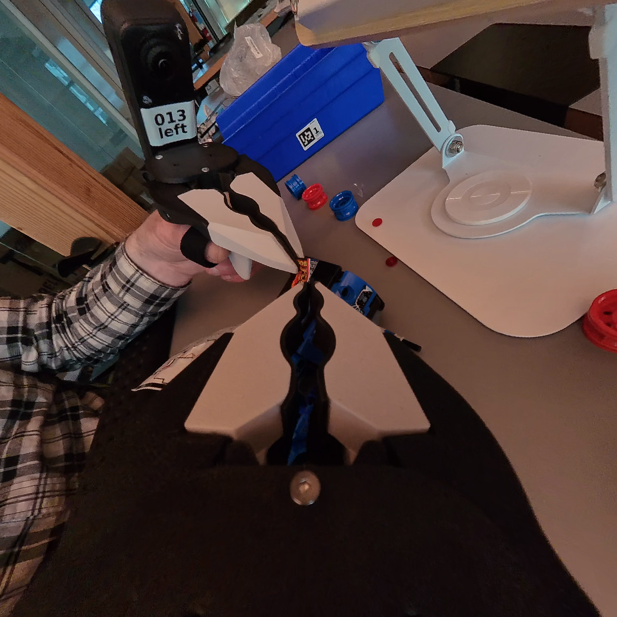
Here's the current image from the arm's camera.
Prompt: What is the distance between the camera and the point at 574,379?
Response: 146mm

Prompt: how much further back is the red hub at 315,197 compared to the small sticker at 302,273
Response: 185mm

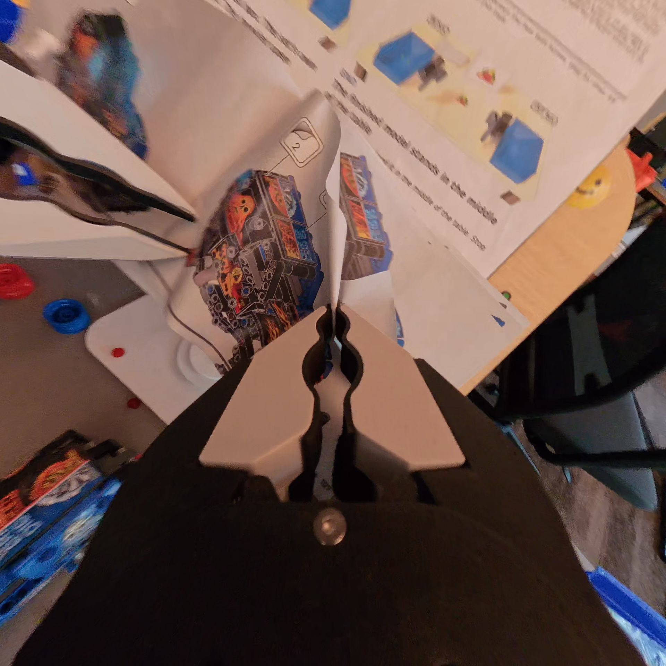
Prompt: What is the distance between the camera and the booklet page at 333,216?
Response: 122mm

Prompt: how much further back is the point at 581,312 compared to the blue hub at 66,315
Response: 537mm

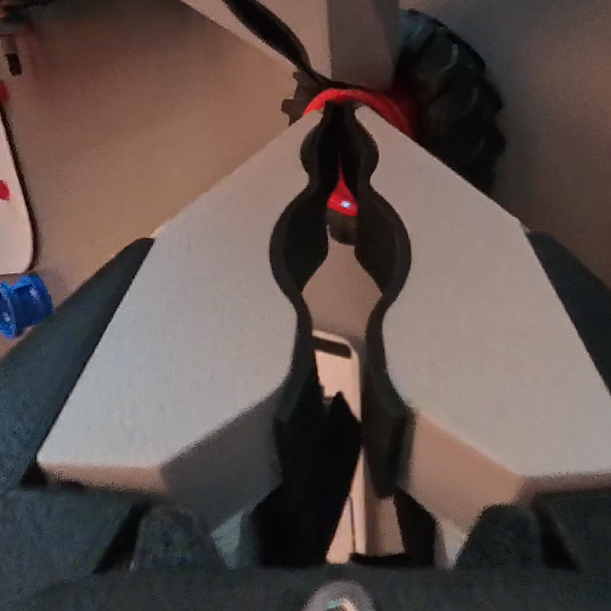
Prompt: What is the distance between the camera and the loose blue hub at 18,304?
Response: 337mm

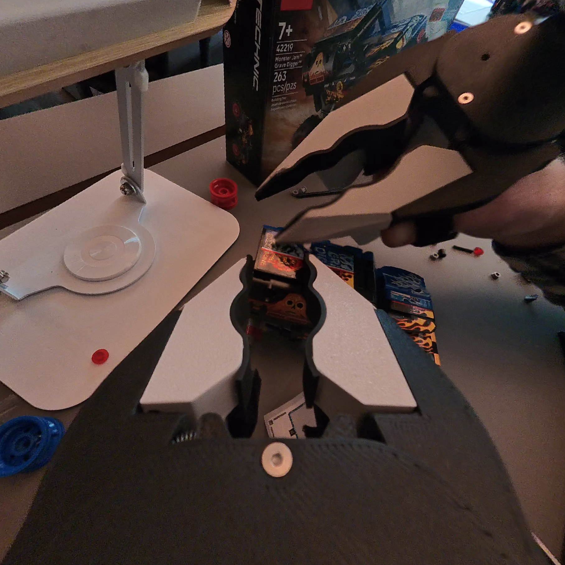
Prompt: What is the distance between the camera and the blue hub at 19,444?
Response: 149mm

